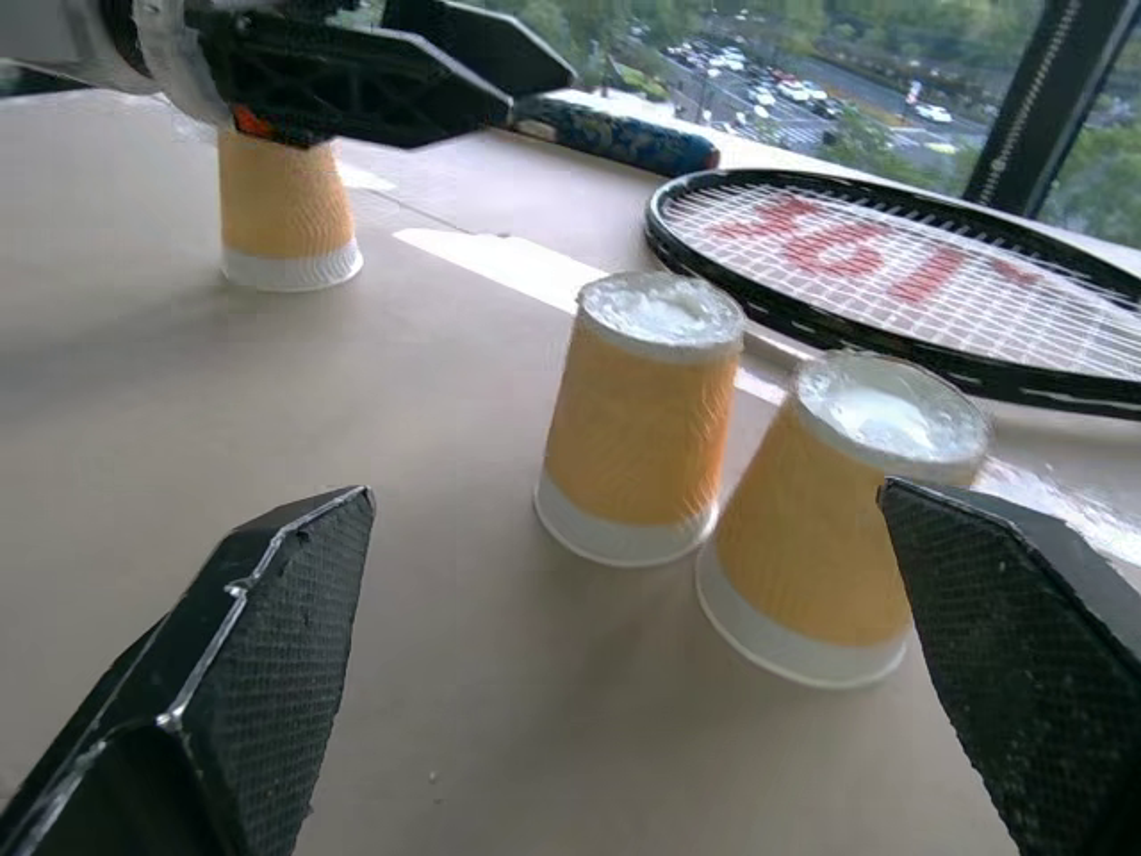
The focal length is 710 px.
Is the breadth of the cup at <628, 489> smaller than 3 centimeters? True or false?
False.
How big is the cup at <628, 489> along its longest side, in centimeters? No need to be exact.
10
